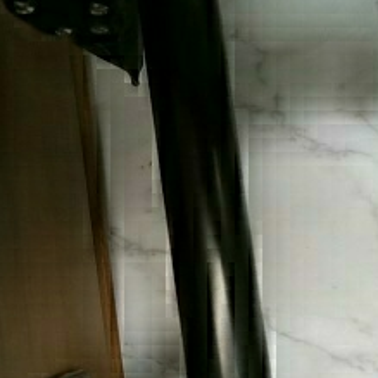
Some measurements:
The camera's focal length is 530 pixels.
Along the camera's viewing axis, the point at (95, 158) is 21.6 cm out.
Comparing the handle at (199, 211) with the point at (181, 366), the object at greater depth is the point at (181, 366).
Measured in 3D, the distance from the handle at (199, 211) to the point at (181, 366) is 10.4 cm.
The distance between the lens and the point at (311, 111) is 21.1 cm.
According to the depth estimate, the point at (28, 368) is 13.5 cm from the camera.
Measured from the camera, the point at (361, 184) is 20.8 cm away.
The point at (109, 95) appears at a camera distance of 22.1 cm.
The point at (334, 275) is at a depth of 20.8 cm.
